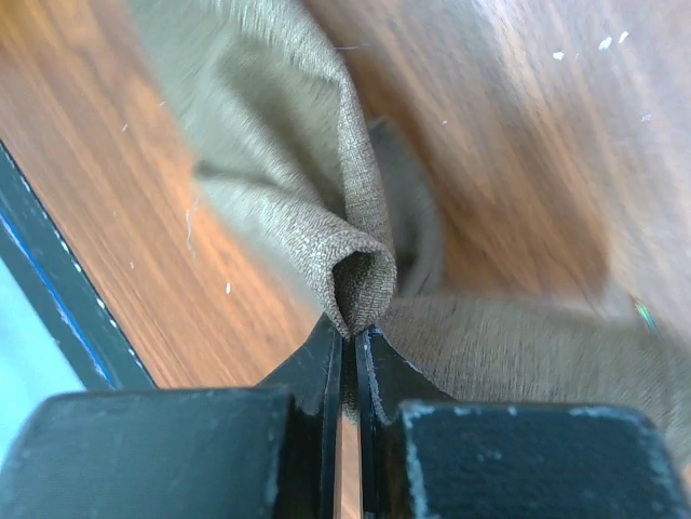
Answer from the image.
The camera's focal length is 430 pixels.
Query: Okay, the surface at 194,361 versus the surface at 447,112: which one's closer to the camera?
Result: surface at 447,112
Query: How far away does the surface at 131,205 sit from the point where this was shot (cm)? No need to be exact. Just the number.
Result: 36
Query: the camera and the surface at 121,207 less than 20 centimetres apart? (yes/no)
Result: no
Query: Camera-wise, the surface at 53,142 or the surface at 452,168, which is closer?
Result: surface at 452,168
